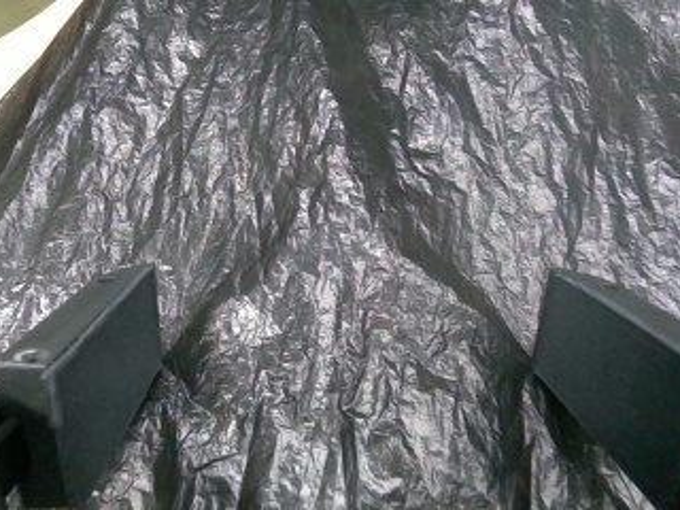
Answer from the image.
Prompt: depth from camera for the spot at (x=581, y=315)
(A) 3.9 centimetres
(B) 7.7 centimetres
Response: B

Prompt: Depth comparison between the spot at (x=483, y=428) and the spot at (x=627, y=107): which is farther?
(A) the spot at (x=483, y=428)
(B) the spot at (x=627, y=107)
Response: B

Prompt: Figure out whether the spot at (x=171, y=294) or the spot at (x=270, y=83) is nearer the camera.
(A) the spot at (x=270, y=83)
(B) the spot at (x=171, y=294)
Response: B

Prompt: I want to know how far the spot at (x=270, y=83) is from the spot at (x=627, y=107).
(A) 10.5 centimetres
(B) 4.9 centimetres
(C) 22.6 centimetres
(D) 2.3 centimetres
Response: A

